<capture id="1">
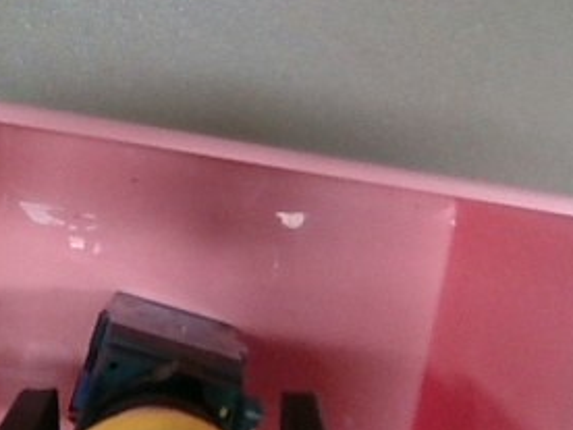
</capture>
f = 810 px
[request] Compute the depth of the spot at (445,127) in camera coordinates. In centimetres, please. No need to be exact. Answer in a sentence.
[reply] It's roughly 22 cm from the lens.
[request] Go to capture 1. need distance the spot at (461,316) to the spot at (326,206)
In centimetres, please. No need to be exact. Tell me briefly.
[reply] Best guess: 4 cm.
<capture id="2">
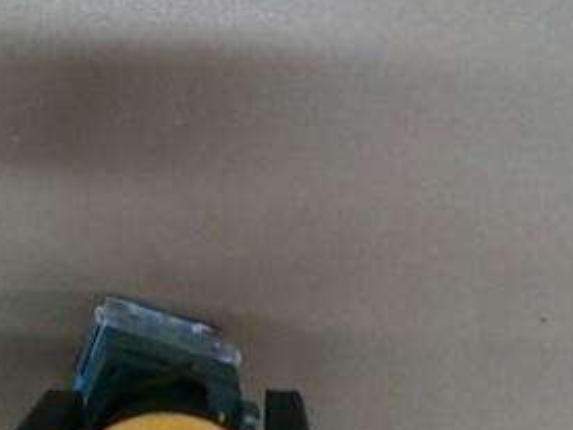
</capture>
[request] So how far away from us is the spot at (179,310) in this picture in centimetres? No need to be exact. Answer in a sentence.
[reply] Its depth is about 21 cm.
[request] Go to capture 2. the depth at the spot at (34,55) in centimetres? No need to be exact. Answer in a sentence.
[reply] It's about 19 cm away.
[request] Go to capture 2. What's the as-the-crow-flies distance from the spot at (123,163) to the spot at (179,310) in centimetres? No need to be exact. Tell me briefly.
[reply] roughly 4 cm
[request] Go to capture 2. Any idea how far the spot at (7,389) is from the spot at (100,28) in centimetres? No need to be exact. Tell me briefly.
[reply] About 10 cm.
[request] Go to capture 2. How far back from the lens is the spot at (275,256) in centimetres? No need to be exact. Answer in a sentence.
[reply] The depth is 21 cm.
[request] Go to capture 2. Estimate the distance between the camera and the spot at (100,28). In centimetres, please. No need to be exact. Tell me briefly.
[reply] 19 cm, roughly.
